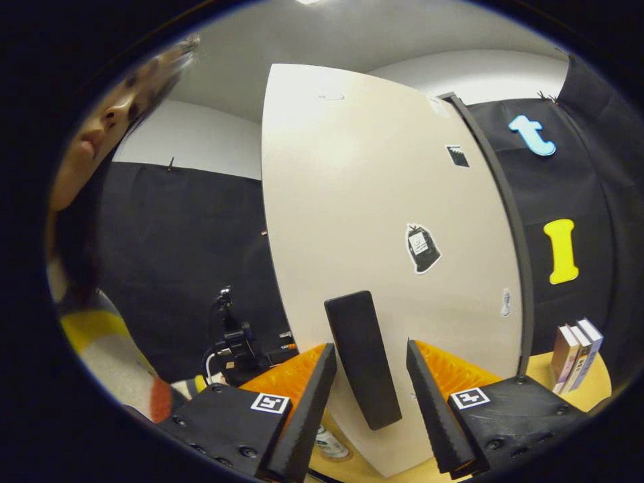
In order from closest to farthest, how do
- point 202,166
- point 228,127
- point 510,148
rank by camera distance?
point 510,148, point 202,166, point 228,127

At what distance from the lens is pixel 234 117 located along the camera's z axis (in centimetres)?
163.4

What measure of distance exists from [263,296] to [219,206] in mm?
608

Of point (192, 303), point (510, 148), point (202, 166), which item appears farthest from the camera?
point (202, 166)

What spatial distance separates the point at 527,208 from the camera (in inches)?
19.56

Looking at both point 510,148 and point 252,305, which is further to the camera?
point 252,305

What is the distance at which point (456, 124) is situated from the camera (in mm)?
262

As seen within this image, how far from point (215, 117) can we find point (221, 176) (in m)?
0.956

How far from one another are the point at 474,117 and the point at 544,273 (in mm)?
806

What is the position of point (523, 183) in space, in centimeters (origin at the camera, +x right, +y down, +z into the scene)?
(72.0, -25.9, 50.1)

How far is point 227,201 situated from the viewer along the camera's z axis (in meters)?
1.140

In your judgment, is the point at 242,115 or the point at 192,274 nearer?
the point at 192,274

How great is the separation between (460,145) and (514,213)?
5.83 inches

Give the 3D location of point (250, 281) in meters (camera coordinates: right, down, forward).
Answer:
(-0.387, 0.234, 1.088)

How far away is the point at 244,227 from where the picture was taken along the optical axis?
1.174m

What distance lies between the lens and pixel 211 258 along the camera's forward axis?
1.031 metres

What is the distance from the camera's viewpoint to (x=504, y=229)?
0.231 m

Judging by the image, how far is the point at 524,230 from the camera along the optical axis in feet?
1.661

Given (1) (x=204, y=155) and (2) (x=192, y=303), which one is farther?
(1) (x=204, y=155)

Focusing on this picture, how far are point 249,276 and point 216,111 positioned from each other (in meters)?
1.742

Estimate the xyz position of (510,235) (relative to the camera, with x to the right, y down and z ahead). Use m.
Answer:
(0.282, -0.013, 0.234)

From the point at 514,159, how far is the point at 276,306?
139.9cm

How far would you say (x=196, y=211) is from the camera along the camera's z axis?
41.72 inches
